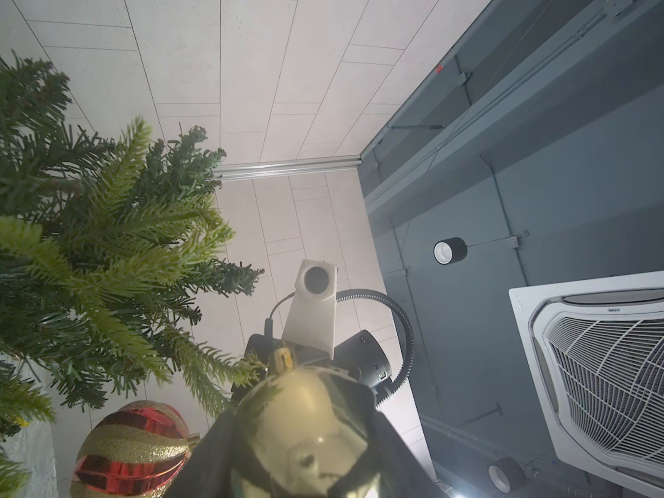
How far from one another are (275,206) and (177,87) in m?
0.421

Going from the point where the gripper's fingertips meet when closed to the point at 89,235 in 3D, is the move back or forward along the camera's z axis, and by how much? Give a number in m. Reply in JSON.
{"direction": "forward", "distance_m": 0.062}

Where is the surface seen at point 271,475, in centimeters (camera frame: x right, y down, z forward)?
(-1.6, 5.4, 6.7)

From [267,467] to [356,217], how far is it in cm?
98.2

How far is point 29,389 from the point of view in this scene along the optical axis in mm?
132

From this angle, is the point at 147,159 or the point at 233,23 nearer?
the point at 147,159

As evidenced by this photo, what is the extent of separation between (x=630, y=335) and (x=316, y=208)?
1606 mm

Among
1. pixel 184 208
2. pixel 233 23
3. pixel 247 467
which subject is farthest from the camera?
pixel 233 23

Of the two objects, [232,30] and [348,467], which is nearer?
[348,467]

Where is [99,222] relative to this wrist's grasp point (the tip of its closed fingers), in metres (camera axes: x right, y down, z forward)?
(-0.133, -0.070, 0.064)

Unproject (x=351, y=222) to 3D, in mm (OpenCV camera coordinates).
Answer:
(64, -85, 1018)

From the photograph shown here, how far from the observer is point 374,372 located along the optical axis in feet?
1.058

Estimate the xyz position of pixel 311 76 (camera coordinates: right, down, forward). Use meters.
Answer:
(-0.050, -0.352, 0.623)

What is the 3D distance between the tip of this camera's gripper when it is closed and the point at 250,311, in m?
0.748

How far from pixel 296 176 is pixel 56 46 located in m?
0.641

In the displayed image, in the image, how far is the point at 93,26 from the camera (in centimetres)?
38.7

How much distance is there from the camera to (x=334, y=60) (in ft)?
1.974

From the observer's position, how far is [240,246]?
81.8 centimetres

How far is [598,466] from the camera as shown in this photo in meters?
1.554

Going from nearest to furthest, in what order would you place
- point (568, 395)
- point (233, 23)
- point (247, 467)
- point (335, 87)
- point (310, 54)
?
point (247, 467) < point (233, 23) < point (310, 54) < point (335, 87) < point (568, 395)

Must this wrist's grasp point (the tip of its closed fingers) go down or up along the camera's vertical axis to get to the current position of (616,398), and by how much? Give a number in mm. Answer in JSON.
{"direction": "down", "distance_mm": 632}

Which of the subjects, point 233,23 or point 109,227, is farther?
point 233,23

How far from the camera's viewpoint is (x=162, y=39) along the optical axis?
0.443 metres

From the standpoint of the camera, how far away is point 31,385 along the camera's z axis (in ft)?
0.439

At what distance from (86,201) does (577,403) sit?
2.255 metres

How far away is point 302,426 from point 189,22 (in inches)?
22.56

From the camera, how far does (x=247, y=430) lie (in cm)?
7.3
